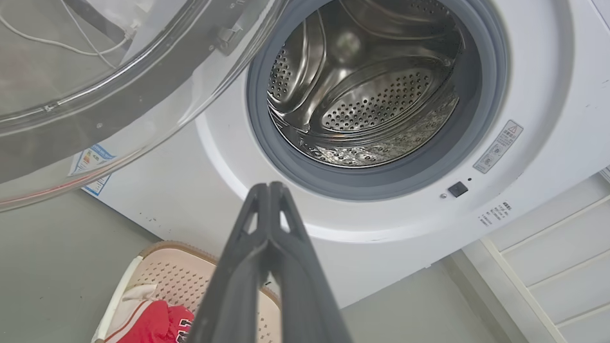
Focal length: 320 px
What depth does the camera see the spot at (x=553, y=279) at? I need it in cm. ~156.2 cm.
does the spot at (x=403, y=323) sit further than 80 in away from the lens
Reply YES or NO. NO.
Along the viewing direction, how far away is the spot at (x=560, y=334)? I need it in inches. ~61.2 in.
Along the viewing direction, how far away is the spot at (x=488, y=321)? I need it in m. ~1.648 m.
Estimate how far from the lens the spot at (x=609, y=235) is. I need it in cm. ~146.7 cm.
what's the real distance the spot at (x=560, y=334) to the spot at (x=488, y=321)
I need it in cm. ~31.2 cm.
